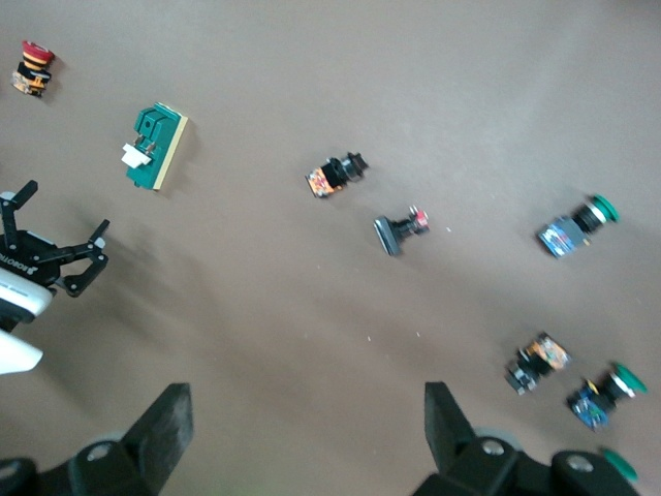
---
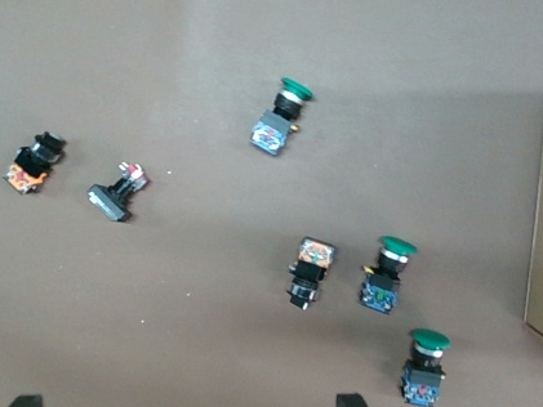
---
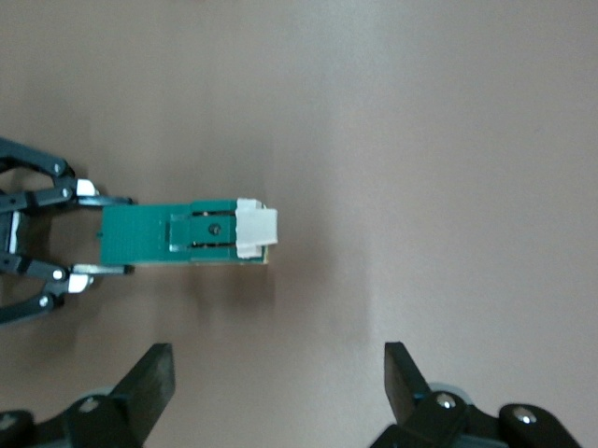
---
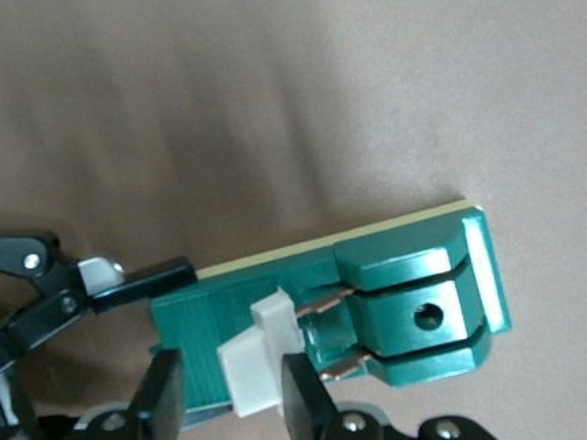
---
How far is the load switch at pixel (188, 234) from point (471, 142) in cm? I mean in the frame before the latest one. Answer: 23.3
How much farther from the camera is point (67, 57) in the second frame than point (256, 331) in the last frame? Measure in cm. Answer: 42.0
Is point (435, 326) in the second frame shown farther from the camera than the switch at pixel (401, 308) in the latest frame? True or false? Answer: true
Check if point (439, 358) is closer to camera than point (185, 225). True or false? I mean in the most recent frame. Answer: true
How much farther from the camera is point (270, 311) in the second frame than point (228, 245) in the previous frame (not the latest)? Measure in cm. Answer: 33.5
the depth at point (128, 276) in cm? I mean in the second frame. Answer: 58.8
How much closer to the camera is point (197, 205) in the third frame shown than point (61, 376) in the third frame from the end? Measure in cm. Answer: 35.8
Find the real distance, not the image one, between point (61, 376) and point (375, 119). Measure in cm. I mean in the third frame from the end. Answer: 49.4
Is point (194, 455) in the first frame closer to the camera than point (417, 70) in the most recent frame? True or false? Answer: false
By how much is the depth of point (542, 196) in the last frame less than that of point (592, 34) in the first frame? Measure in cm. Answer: 24.2
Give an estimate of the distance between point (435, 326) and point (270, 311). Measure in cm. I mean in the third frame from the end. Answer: 18.4
